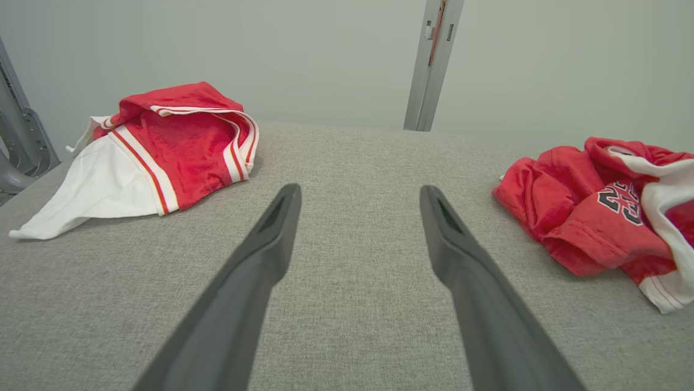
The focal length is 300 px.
I'd like the distance from the camera to the point at x=159, y=97. [m]
0.300 metres
Give me the direct distance from the point at x=34, y=2 to the point at x=153, y=269. [m]
0.790 metres
How far is the point at x=270, y=356 from where the picture was taken, in m?
0.179 metres
How far does the point at x=677, y=168 lie from the point of view of this shot, in m?
0.208 metres
Report the depth value at the point at x=125, y=312. [m]
0.192 metres
Please report the distance between the lens and the point at x=34, y=2. [m]
0.574 metres
depth from camera for the point at x=153, y=269
[m]
0.218 metres
distance the point at x=125, y=312 and the point at x=270, y=356
[m]
0.100 metres
